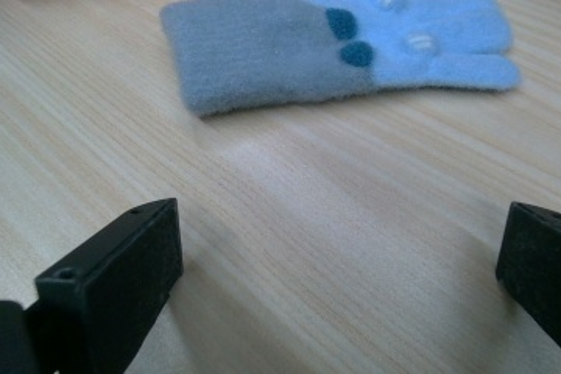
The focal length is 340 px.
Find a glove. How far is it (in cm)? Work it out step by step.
Pixel: (270, 52)
Endpoints: (175, 60), (508, 32)
Apparent span = sqrt((508 - 175)^2 + (60 - 32)^2) = 334 px
Actual span ≈ 13.0 cm
Depth = focal length * actual span / apparent span = 340 * 13.0 / 334 = 13.2 cm
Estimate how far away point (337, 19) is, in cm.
12.9
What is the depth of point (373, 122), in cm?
12.4
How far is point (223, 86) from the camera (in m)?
0.113
